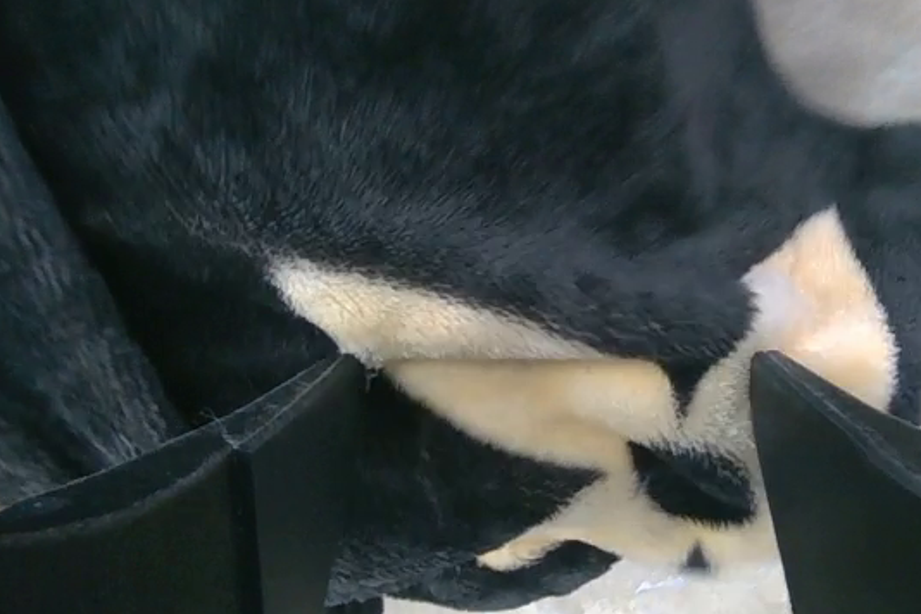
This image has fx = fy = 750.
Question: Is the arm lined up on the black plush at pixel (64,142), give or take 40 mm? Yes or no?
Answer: No

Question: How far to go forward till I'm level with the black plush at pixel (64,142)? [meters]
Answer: 0.019

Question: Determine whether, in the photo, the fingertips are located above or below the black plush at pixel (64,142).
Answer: Below

